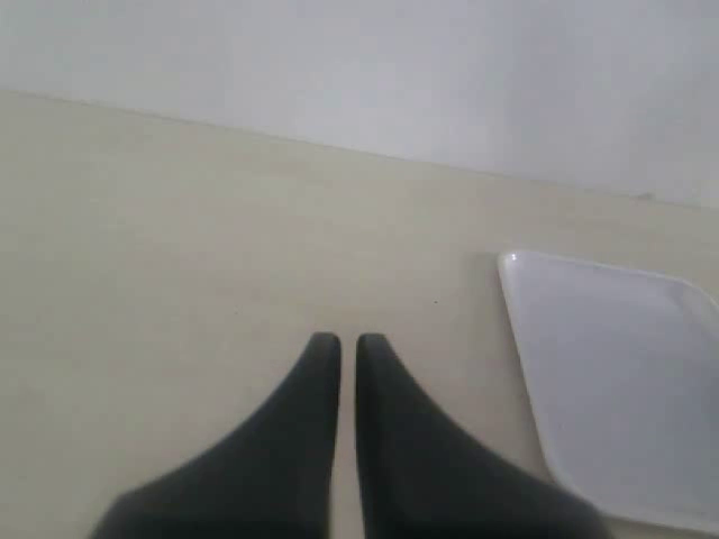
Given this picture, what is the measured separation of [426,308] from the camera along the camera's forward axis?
0.41m

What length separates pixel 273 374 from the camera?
34.6 centimetres

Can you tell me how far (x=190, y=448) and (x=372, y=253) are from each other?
21.9 centimetres

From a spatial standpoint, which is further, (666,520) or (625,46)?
(625,46)

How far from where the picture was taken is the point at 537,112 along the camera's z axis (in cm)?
56.8

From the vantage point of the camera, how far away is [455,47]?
21.03 inches

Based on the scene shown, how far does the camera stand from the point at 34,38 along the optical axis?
562 mm

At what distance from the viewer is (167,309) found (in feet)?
1.24

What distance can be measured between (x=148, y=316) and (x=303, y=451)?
32.9cm

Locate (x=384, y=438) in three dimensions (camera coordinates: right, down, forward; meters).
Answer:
(0.004, 0.026, 0.075)

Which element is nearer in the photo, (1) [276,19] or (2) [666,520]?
(2) [666,520]

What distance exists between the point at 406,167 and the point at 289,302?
0.900 ft

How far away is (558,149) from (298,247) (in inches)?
12.30

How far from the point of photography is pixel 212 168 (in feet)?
1.81

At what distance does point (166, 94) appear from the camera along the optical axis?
0.59 m

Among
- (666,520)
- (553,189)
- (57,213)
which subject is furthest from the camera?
(553,189)

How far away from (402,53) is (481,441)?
37.2 centimetres

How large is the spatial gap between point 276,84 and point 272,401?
1.727 ft

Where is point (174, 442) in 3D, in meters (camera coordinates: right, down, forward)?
(-0.097, 0.106, 0.299)

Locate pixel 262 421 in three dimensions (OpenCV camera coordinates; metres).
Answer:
(-0.014, 0.026, 0.080)

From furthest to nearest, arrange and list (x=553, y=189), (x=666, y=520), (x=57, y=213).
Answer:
1. (x=553, y=189)
2. (x=57, y=213)
3. (x=666, y=520)

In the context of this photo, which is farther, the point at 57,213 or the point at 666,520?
the point at 57,213

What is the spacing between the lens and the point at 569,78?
0.54 metres
